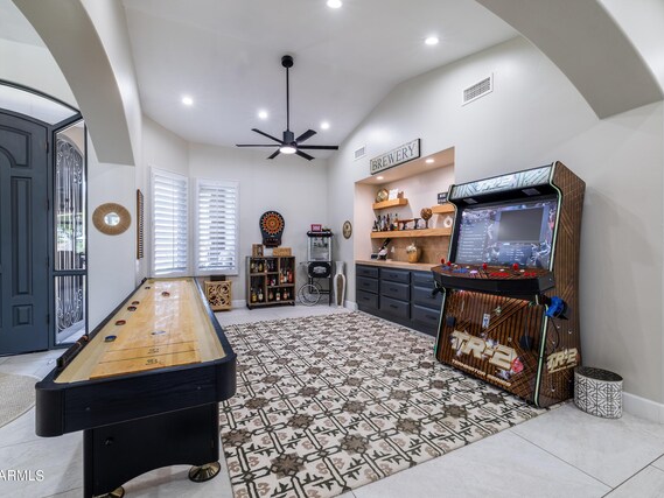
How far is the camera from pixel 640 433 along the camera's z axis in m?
2.25

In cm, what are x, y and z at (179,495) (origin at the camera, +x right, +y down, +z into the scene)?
(-82, 132, 173)

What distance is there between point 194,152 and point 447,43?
506 centimetres

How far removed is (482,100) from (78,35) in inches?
152

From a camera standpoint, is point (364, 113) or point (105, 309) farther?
point (364, 113)

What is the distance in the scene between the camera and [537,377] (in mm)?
2557

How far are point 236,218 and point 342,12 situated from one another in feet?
14.8

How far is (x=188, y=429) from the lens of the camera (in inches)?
69.8

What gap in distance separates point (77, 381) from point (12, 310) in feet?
12.8

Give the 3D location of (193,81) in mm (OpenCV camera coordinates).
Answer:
(-1951, -2362, 4535)

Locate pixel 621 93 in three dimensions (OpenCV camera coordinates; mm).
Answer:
(2209, -1184, 2442)

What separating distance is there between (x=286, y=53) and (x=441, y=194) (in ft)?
9.76

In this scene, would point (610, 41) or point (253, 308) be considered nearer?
point (610, 41)

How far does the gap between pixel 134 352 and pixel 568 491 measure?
2398mm

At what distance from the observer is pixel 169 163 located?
5967mm

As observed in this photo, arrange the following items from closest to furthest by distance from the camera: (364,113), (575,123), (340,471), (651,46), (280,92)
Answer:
(340,471)
(651,46)
(575,123)
(280,92)
(364,113)

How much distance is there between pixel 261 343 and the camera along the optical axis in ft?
14.1

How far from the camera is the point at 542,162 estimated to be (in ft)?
10.3

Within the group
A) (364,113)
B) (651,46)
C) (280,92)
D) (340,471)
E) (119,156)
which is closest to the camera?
(340,471)

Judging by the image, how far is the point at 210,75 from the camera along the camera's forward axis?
4.44 meters

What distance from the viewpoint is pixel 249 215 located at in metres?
7.07

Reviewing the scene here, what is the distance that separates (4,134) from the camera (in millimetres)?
3867
